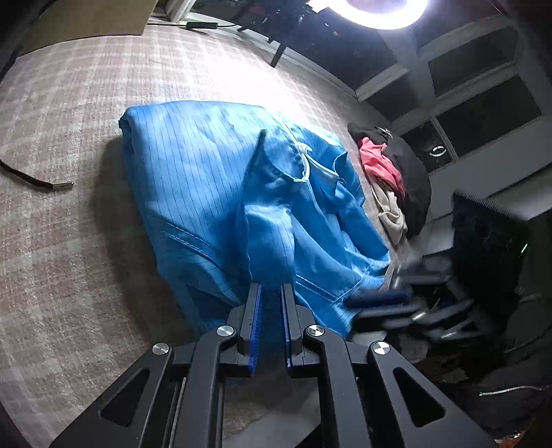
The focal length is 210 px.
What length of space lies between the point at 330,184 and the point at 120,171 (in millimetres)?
231

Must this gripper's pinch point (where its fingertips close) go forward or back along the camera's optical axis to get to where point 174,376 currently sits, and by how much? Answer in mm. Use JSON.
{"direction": "back", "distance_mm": 71}

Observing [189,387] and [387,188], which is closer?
[189,387]

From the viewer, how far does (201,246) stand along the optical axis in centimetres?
13.9

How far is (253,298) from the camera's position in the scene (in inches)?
4.18

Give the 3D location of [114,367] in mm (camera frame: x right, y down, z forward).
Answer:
(-136, 115, 115)

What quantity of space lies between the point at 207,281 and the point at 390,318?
13.2 cm

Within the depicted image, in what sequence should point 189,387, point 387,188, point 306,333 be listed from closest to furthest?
1. point 189,387
2. point 306,333
3. point 387,188

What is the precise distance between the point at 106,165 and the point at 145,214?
0.09 meters

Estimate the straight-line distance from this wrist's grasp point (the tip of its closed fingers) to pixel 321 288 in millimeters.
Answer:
45

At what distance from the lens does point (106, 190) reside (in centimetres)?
15.6

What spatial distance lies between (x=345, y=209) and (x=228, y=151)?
0.523 ft

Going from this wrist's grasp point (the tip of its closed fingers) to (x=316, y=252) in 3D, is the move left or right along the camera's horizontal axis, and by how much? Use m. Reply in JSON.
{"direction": "right", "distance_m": 0.033}

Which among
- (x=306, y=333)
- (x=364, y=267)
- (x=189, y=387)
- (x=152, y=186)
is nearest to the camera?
(x=189, y=387)

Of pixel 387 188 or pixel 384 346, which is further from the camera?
pixel 387 188

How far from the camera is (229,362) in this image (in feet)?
0.21

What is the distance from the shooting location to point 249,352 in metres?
0.07

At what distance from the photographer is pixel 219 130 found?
173mm

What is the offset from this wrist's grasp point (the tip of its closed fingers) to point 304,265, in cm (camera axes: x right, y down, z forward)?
(2.3, -1.0, 2.4)

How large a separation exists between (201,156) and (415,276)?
222 millimetres

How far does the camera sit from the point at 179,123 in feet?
0.51

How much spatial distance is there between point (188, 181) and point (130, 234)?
0.08 m

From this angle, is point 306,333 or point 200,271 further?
point 200,271

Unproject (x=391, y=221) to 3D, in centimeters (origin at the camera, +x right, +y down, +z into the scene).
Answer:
(27.2, -2.5, 44.0)

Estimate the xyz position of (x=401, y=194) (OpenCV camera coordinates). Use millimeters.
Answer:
(328, -98, 470)

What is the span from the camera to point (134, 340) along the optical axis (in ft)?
0.45

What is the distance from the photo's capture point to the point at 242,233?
0.14m
